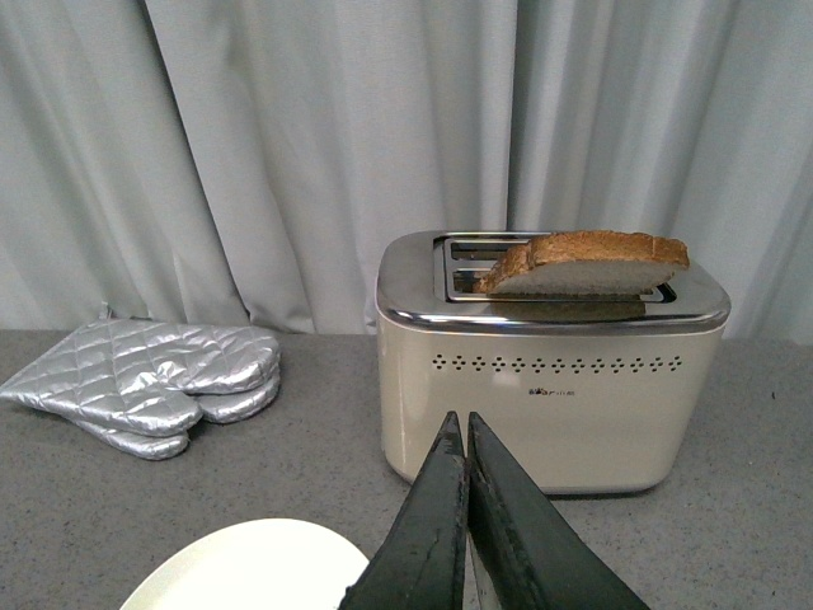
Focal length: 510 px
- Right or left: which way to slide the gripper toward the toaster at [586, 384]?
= right
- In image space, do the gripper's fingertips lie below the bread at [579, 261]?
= yes
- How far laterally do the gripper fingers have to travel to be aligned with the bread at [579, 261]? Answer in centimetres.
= right 8.1
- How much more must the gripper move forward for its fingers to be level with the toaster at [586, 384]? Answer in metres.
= 0.201
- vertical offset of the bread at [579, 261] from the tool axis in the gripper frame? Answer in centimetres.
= down 3.9
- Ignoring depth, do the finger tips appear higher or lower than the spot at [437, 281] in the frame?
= lower
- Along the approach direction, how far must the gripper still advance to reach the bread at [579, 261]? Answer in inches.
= 6.5
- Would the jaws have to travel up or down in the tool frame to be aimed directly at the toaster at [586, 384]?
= down
